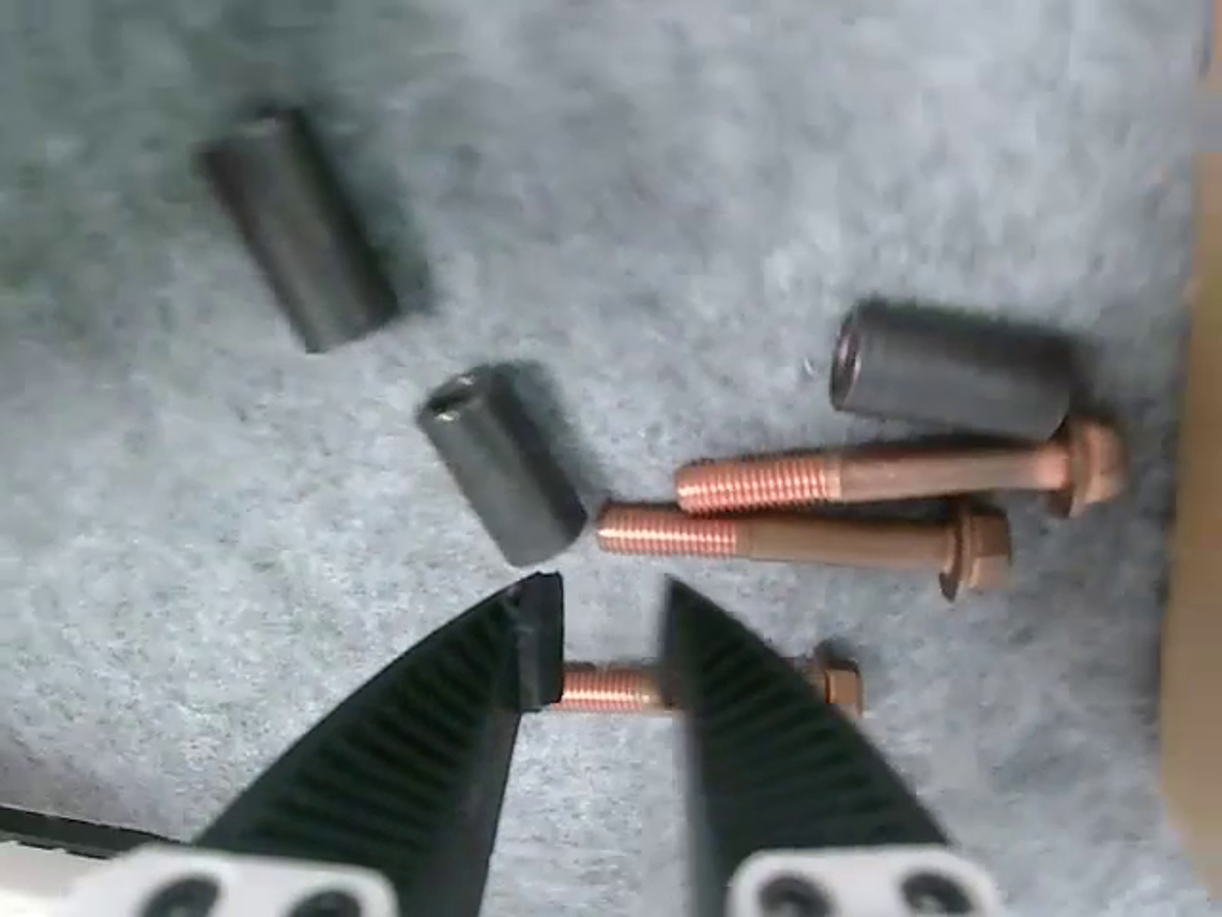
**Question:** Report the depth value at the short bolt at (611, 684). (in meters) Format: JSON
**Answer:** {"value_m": 0.187}

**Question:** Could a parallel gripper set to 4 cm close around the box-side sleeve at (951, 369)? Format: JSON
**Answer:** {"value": true}

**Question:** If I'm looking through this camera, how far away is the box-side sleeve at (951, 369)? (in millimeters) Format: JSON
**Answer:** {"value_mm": 134}

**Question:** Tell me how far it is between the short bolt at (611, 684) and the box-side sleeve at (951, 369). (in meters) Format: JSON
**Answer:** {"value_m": 0.098}

